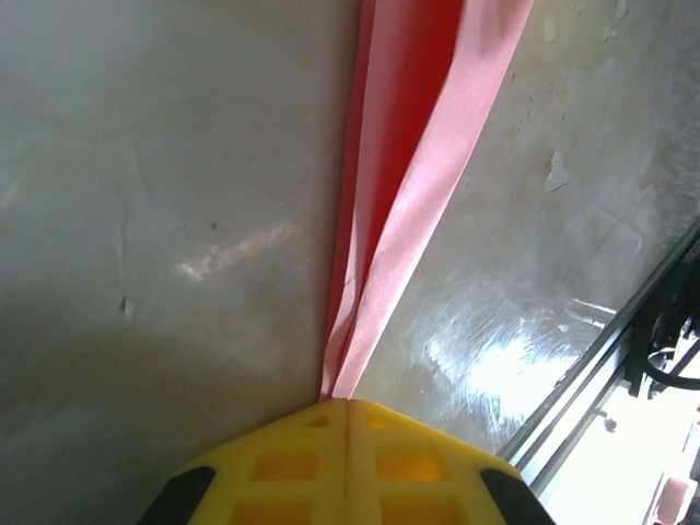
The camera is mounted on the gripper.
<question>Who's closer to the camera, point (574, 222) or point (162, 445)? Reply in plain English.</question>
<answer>Comparing how far point (574, 222) and point (162, 445) are from the camera, the nearer is point (162, 445).</answer>
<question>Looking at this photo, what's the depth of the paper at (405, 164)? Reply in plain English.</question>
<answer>Measured from the camera, the paper at (405, 164) is 82 millimeters away.</answer>
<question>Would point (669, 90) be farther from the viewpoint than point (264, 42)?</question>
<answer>yes</answer>
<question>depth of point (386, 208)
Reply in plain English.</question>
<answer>Along the camera's viewing axis, point (386, 208) is 82 millimeters out.</answer>
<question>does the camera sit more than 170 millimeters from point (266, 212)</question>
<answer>no</answer>
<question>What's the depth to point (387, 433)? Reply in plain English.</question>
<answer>Point (387, 433) sits 75 millimeters from the camera.</answer>
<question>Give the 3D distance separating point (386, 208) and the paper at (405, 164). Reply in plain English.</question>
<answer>The real-world distance between point (386, 208) and the paper at (405, 164) is approximately 9 millimeters.</answer>
